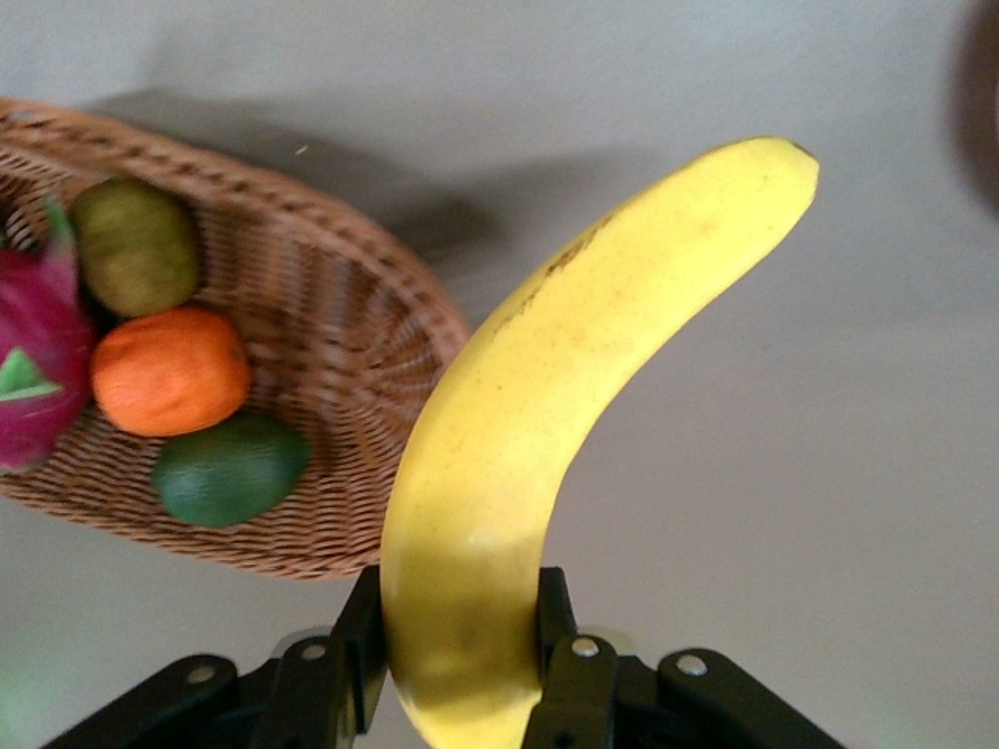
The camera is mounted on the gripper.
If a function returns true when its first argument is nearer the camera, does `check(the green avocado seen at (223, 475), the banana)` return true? no
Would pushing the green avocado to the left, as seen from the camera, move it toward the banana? no
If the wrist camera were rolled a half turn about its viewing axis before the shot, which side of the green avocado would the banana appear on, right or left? left
